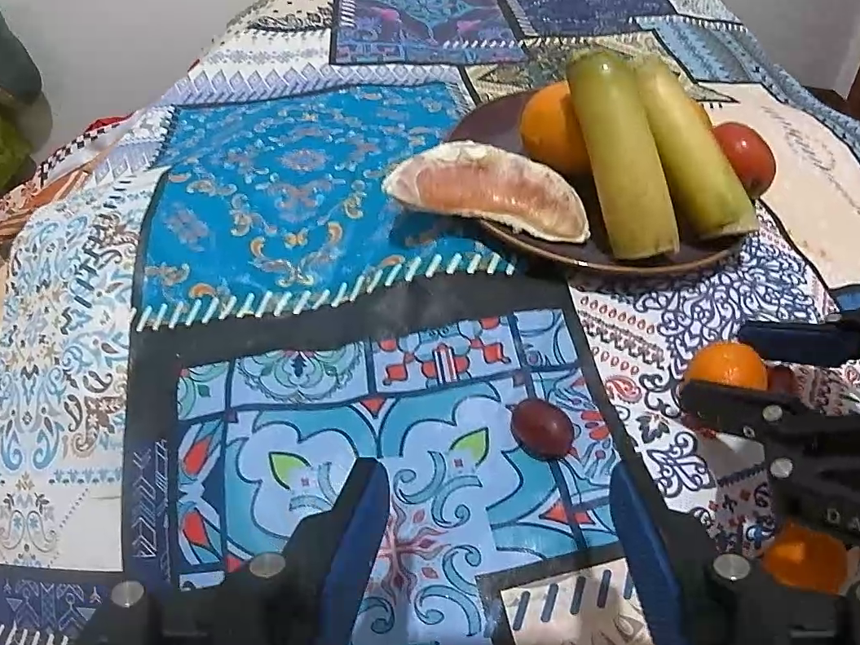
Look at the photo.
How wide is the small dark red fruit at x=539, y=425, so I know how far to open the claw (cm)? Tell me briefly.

I'd say 2.7 centimeters.

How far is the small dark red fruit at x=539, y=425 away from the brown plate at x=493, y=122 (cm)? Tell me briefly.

It comes to 21.8 centimeters.

